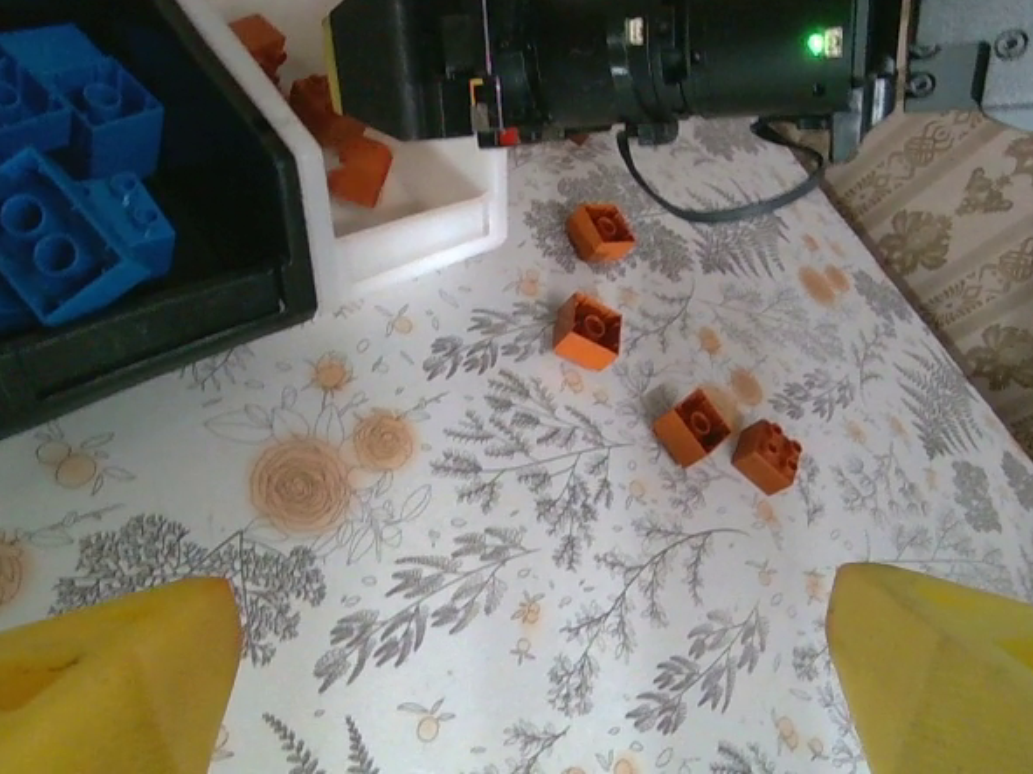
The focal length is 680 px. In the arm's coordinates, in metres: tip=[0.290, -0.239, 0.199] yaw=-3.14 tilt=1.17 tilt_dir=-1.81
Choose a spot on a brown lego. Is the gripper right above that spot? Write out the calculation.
Brown lego: pixel (589, 329)
Going straight down, the gripper lands at: (265, 761)
Error right in the picture ≈ 0.125 m
Error up in the picture ≈ 0.212 m
Picture right, in the arm's axes = (cos(yaw), sin(yaw)) = (cos(-3.14), sin(-3.14)) = (-1.000, -0.002)
Picture up, in the arm's axes = (-sin(yaw), cos(yaw)) = (0.002, -1.000)
Move = error right × picture right + error up × picture up = 0.125 × (-1.000, -0.002) + 0.212 × (0.002, -1.000) = (-0.125, -0.212) m
Target = tip + move = (0.290, -0.239) + (-0.125, -0.212) = (0.165, -0.451) m
Distance to move = √((-0.125)² + (-0.212)²) = 0.246 m
Lined up (within 0.02 m)? 0.246 ≥ 0.02, so no
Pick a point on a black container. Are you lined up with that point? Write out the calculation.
Black container: pixel (224, 184)
Going straight down, the gripper lands at: (265, 761)
Error right in the picture ≈ -0.069 m
Error up in the picture ≈ 0.194 m
Picture right, in the arm's axes = (cos(yaw), sin(yaw)) = (cos(-3.14), sin(-3.14)) = (-1.000, -0.002)
Picture up, in the arm's axes = (-sin(yaw), cos(yaw)) = (0.002, -1.000)
Move = error right × picture right + error up × picture up = -0.069 × (-1.000, -0.002) + 0.194 × (0.002, -1.000) = (0.069, -0.194) m
Target = tip + move = (0.290, -0.239) + (0.069, -0.194) = (0.359, -0.433) m
Distance to move = √(0.069² + (-0.194)²) = 0.206 m
Lined up (within 0.02 m)? 0.206 ≥ 0.02, so no
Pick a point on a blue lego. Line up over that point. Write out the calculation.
Blue lego: pixel (30, 219)
Going straight down, the gripper lands at: (265, 761)
Error right in the picture ≈ -0.117 m
Error up in the picture ≈ 0.141 m
Picture right, in the arm's axes = (cos(yaw), sin(yaw)) = (cos(-3.14), sin(-3.14)) = (-1.000, -0.002)
Picture up, in the arm's axes = (-sin(yaw), cos(yaw)) = (0.002, -1.000)
Move = error right × picture right + error up × picture up = -0.117 × (-1.000, -0.002) + 0.141 × (0.002, -1.000) = (0.117, -0.141) m
Target = tip + move = (0.290, -0.239) + (0.117, -0.141) = (0.407, -0.380) m
Distance to move = √(0.117² + (-0.141)²) = 0.183 m
Lined up to begin with (within 0.02 m)? 0.183 ≥ 0.02, so no
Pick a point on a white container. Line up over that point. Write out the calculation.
White container: pixel (437, 215)
Going straight down, the gripper lands at: (265, 761)
Error right in the picture ≈ 0.022 m
Error up in the picture ≈ 0.221 m
Picture right, in the arm's axes = (cos(yaw), sin(yaw)) = (cos(-3.14), sin(-3.14)) = (-1.000, -0.002)
Picture up, in the arm's axes = (-sin(yaw), cos(yaw)) = (0.002, -1.000)
Move = error right × picture right + error up × picture up = 0.022 × (-1.000, -0.002) + 0.221 × (0.002, -1.000) = (-0.022, -0.221) m
Target = tip + move = (0.290, -0.239) + (-0.022, -0.221) = (0.268, -0.460) m
Distance to move = √((-0.022)² + (-0.221)²) = 0.222 m
Lined up to begin with (within 0.02 m)? 0.222 ≥ 0.02, so no
